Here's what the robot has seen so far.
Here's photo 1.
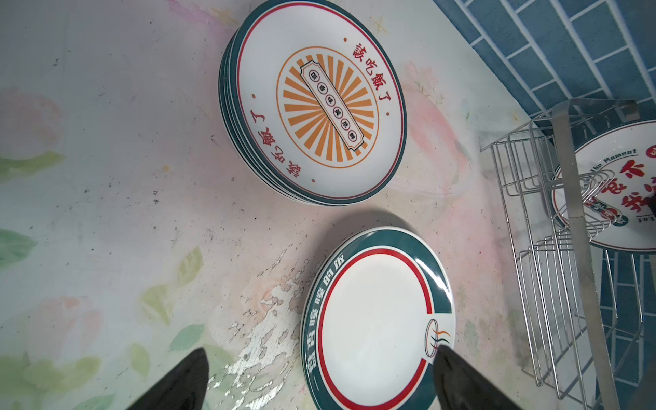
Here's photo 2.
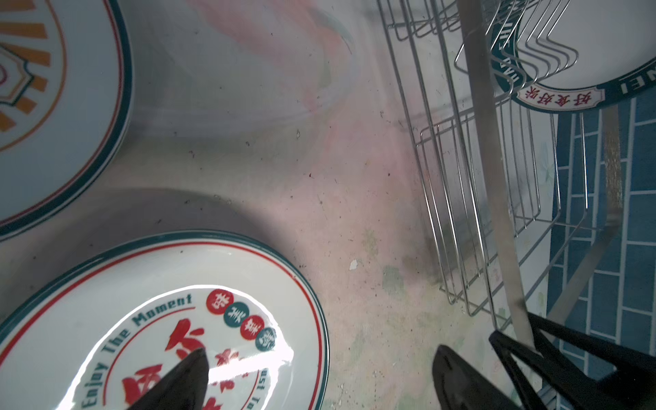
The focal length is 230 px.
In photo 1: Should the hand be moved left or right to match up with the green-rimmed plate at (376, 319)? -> right
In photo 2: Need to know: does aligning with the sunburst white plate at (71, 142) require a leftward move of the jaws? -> Yep
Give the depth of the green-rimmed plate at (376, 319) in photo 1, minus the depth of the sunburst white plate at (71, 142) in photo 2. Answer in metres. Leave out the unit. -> 0.155
